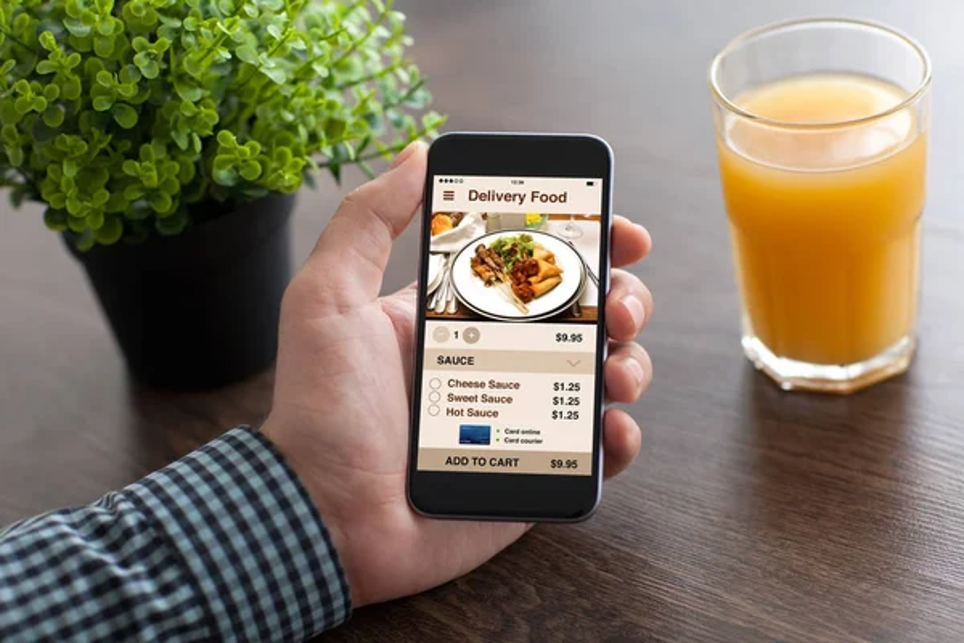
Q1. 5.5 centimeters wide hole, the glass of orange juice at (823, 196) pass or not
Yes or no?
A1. no

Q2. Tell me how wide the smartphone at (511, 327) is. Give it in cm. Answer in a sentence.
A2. The width across the smartphone at (511, 327) works out to 6.7 centimeters.

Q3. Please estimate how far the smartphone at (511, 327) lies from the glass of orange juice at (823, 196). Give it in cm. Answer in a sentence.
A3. The distance of the smartphone at (511, 327) from the glass of orange juice at (823, 196) is about 12.3 centimeters.

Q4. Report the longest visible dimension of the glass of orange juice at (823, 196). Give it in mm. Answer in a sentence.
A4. Taking its longest dimension, the glass of orange juice at (823, 196) measures about 140 millimeters.

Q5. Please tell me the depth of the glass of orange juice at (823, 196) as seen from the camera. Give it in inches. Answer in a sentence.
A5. Measured from the camera, the glass of orange juice at (823, 196) is 26.1 inches away.

